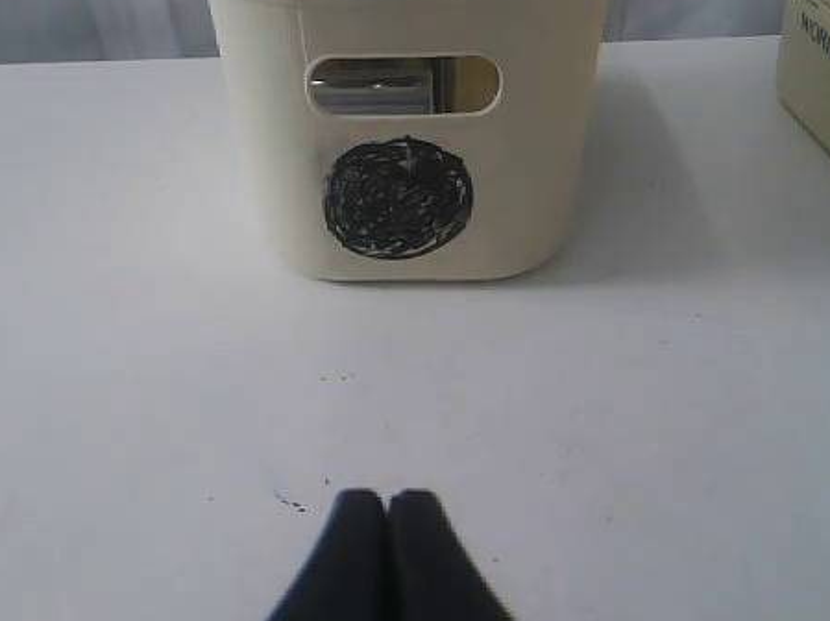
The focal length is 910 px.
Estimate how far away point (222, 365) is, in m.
0.397
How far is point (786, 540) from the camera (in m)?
0.309
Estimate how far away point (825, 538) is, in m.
0.309
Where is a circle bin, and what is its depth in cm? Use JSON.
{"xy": [424, 187], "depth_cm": 40.3}
